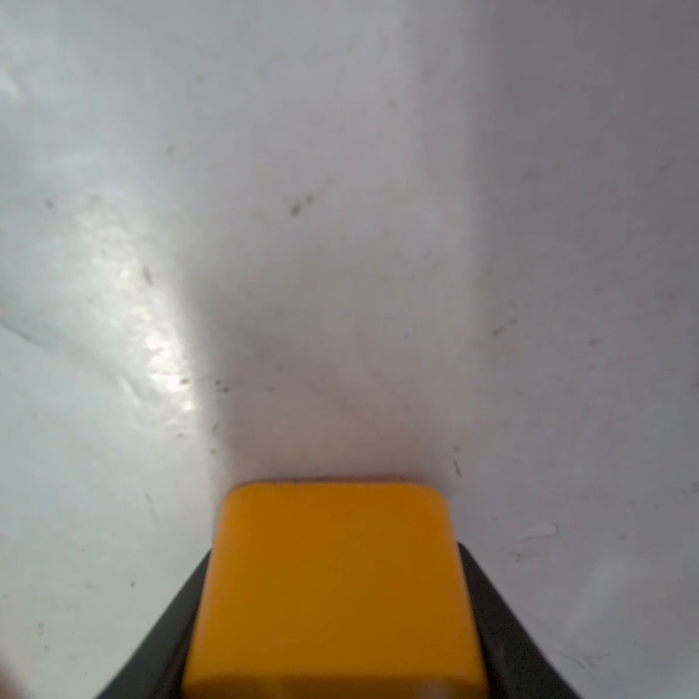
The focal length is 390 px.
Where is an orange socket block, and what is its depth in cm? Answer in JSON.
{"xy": [336, 603], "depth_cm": 6.6}
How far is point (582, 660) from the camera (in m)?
0.15
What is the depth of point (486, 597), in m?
0.08
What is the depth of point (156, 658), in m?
0.06
